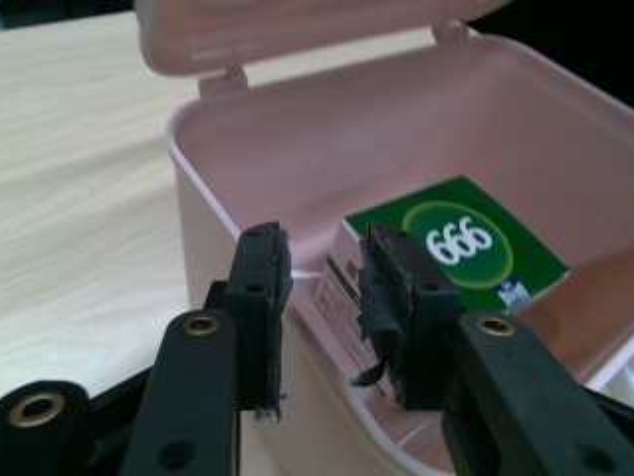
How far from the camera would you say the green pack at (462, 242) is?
approx. 21.2 cm
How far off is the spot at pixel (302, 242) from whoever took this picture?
approx. 28.9 cm
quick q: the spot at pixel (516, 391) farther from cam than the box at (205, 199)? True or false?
false
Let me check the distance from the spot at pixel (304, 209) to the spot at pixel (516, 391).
approx. 21.5 cm
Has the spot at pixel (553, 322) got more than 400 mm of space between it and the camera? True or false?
false
